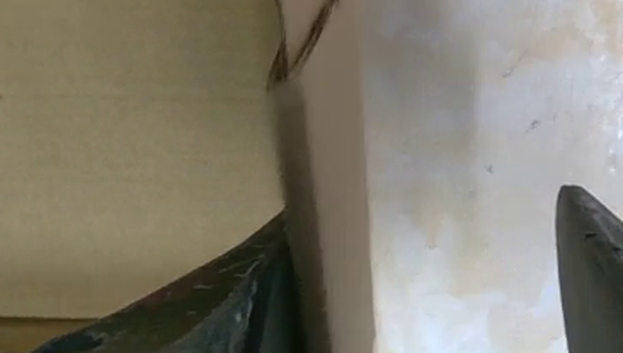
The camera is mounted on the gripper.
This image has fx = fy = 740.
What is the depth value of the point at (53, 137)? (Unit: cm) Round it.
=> 17cm
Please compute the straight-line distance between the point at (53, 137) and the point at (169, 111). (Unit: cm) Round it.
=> 3cm
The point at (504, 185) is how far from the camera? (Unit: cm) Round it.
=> 21cm
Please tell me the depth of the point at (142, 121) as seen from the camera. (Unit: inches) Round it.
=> 6in
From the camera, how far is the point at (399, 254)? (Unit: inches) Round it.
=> 9in
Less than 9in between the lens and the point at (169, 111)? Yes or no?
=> yes
